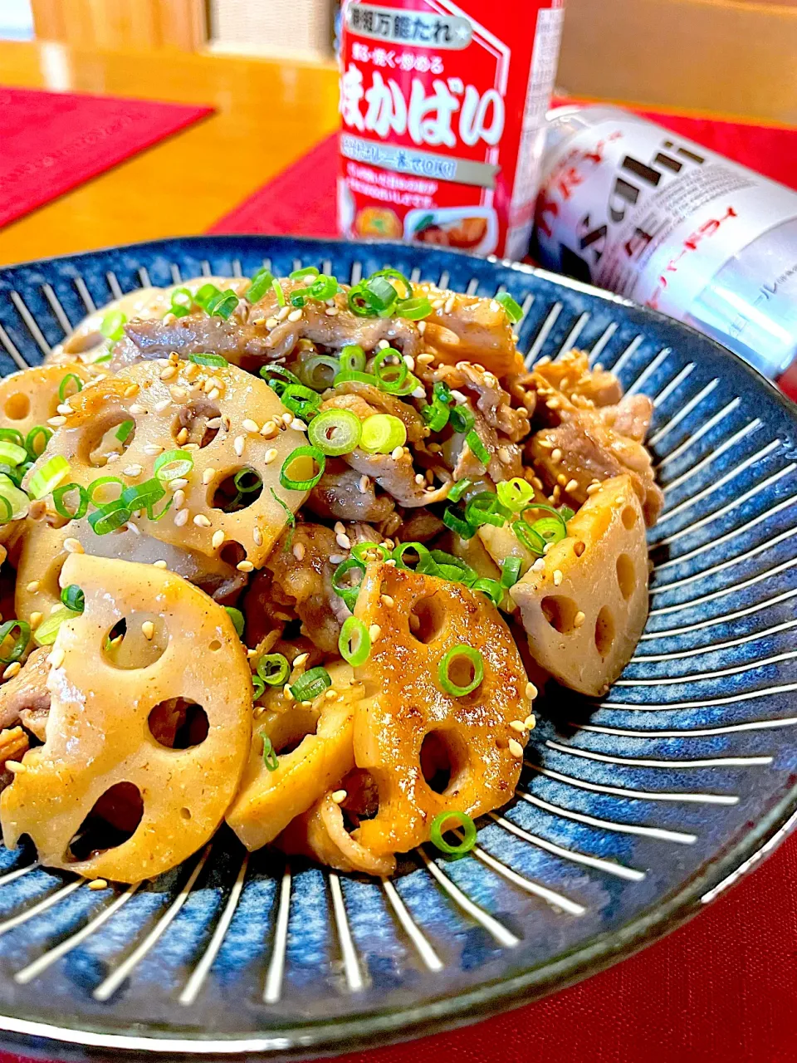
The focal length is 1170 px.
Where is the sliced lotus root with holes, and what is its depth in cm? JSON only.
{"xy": [432, 713], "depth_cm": 23.2}
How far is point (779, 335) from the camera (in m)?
0.34
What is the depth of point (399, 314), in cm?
28.2
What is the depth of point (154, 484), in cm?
24.2
